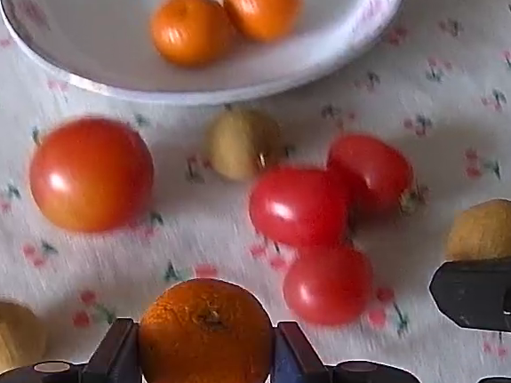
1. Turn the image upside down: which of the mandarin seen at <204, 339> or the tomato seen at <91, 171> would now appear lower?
the tomato
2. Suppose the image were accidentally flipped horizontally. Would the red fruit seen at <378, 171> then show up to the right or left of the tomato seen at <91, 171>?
left
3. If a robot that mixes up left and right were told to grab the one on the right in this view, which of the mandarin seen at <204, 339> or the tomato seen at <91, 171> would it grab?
the tomato
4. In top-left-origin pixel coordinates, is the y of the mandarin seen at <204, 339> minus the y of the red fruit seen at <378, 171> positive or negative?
positive
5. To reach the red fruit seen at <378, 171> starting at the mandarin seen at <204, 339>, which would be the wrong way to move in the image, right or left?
left
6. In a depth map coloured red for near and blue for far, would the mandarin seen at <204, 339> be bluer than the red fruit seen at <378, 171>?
no
